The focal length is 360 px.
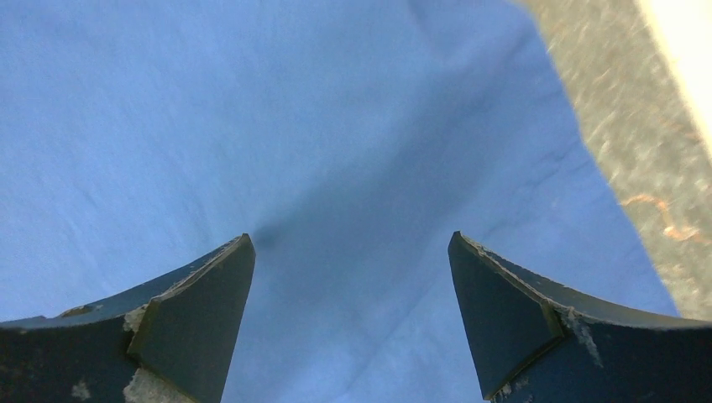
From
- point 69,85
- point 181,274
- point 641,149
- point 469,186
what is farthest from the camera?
point 641,149

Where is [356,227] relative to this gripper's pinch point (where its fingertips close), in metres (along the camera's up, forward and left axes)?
(0.000, 0.095, -0.003)

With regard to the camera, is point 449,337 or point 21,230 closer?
point 21,230

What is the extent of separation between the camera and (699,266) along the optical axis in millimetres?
320

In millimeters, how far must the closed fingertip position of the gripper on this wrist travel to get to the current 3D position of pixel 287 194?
92

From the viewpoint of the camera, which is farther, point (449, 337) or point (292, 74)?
point (449, 337)

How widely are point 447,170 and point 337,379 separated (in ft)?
0.56

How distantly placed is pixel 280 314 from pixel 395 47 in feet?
0.62

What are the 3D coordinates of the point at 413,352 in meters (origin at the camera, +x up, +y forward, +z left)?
(-0.111, 0.269, -0.044)

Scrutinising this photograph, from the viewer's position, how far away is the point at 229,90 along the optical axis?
212 mm

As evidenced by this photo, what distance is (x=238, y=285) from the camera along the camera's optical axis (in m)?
0.13

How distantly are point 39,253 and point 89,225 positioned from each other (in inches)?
1.24

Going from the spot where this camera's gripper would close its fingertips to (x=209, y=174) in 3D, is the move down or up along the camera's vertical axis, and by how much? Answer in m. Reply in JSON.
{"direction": "up", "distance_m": 0.034}

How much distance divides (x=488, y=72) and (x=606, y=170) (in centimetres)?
12.9

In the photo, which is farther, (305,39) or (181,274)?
(305,39)

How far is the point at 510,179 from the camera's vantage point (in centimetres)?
26.5

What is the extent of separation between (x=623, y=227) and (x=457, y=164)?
0.512ft

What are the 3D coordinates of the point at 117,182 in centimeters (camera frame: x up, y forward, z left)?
(1.2, 20.8, 13.7)

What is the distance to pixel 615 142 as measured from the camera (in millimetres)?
279

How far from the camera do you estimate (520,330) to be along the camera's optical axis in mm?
87

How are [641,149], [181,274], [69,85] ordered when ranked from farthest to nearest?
[641,149]
[69,85]
[181,274]

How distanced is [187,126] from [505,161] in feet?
0.70

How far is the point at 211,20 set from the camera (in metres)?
0.21

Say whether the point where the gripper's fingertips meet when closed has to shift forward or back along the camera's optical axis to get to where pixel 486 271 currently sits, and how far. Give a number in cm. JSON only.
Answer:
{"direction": "back", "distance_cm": 4.1}

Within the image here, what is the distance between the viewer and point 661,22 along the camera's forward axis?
10.62 inches

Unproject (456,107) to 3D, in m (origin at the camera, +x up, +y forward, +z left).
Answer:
(0.065, 0.246, -0.069)

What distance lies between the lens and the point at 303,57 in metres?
0.22
